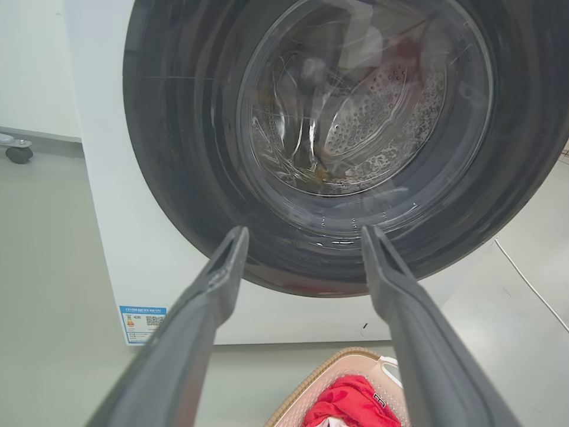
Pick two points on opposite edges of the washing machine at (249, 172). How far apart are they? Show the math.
True size ≈ 57.0 cm
Opposite edges: (88, 172), (548, 172)
Size in the image = 548 − 88 = 460 px
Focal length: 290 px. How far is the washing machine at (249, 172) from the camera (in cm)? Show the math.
Depth = focal length × true size ÷ size in the image = 290 × 57.0 ÷ 460 = 35.9 cm
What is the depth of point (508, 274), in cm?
110.8
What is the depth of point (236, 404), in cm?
51.4
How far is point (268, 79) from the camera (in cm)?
29.6
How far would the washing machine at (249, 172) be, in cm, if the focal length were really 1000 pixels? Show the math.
Depth = focal length × true size ÷ size in the image = 1000 × 57.0 ÷ 460 = 123.9 cm
